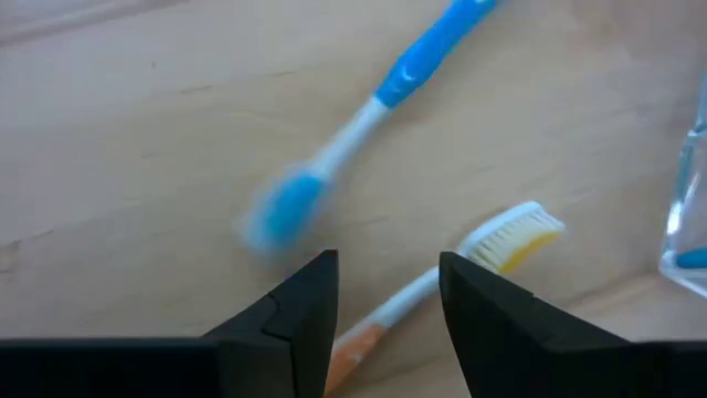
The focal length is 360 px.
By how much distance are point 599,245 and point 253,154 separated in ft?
0.41

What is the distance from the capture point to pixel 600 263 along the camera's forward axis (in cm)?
12.6

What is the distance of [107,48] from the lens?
12.0cm

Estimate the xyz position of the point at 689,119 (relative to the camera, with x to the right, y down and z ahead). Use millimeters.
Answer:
(130, -32, 138)

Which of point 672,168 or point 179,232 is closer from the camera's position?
point 179,232

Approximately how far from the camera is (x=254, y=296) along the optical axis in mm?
113

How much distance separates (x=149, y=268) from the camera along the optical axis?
4.34 inches

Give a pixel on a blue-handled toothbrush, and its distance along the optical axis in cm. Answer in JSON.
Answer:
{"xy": [365, 111], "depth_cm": 12.5}

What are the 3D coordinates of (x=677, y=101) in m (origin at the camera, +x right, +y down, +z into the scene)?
(0.126, -0.040, 0.139)

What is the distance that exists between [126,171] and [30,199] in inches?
1.16

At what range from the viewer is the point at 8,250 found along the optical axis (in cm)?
10.7

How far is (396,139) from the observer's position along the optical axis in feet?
0.41

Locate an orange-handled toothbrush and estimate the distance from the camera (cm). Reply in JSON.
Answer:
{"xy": [410, 296], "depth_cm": 11.8}

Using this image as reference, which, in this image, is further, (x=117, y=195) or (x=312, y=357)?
(x=117, y=195)

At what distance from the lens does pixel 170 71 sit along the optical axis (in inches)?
4.74

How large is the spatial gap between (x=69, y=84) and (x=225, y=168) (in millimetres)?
59

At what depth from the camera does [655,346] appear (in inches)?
1.49

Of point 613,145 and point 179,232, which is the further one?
point 613,145
